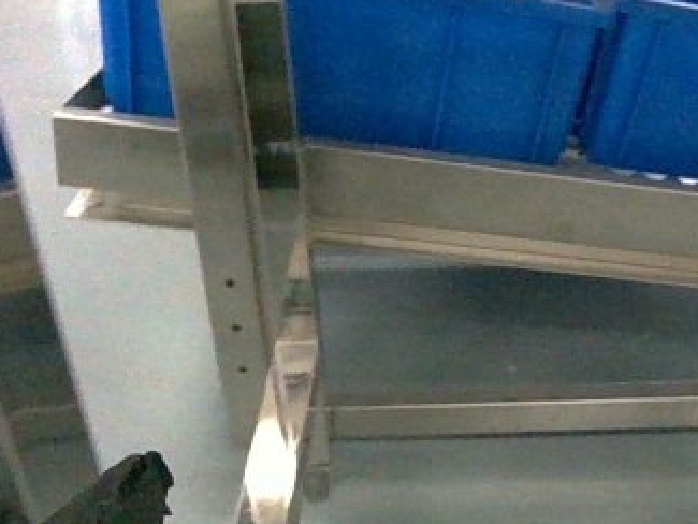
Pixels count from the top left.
What is the distance between the camera and point <256, 374>?
Its depth is about 84.8 cm.
In three-dimensional space, how far apart are point <256, 374> and point <488, 233>?
I'd say 26.7 cm.
Point <260, 213> closer than 40 cm to the lens? Return a boolean.
False
Tell me how far it is between point <598, 256> and point <260, 213>.
Best guess: 34.0 cm.
Say the depth of point <372, 194>.
Estimated at 82.2 cm.
i need the depth for point <132, 78>
Its depth is about 82.2 cm.
